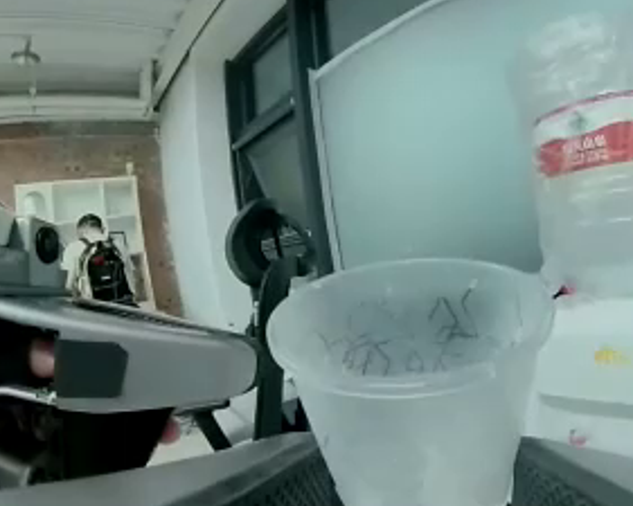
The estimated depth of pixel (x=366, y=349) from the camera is 10.8 cm.
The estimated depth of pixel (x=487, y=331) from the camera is 9.6 cm.
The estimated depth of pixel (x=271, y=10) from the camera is 207.3 cm.
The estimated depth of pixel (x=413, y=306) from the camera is 10.8 cm.
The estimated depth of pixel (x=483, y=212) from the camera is 118.9 cm.
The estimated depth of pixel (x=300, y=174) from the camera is 211.8 cm.
